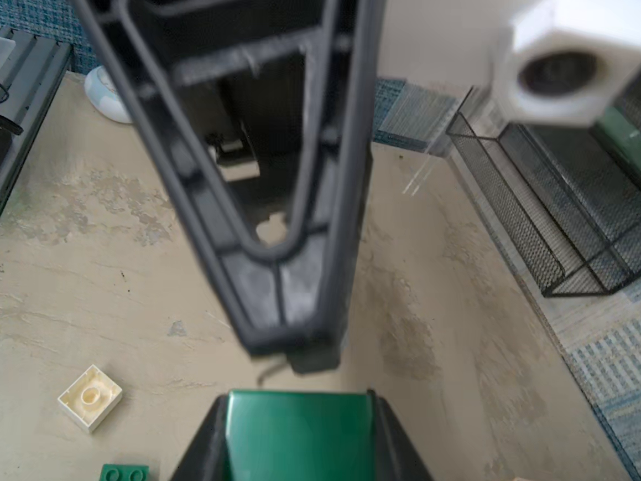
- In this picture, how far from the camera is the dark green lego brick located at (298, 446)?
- 3.3 inches
